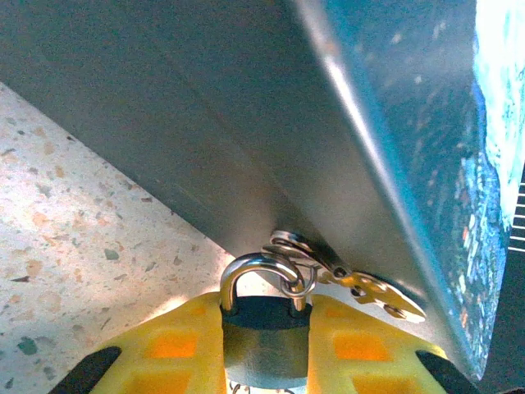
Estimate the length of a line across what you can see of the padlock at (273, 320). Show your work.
Real size ≈ 2.0 cm
Endpoints: (222, 320), (308, 320)
Size in pixels = 308 - 222 = 86 px
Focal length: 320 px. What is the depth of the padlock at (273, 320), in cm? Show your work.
Depth = focal length × real size / size in pixels = 320 × 2.0 / 86 = 7.4 cm
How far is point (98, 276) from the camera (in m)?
0.084
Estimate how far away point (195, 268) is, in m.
0.107
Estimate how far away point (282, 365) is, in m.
0.064
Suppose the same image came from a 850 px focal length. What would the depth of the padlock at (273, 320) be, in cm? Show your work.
Depth = focal length × real size / size in pixels = 850 × 2.0 / 86 = 19.8 cm
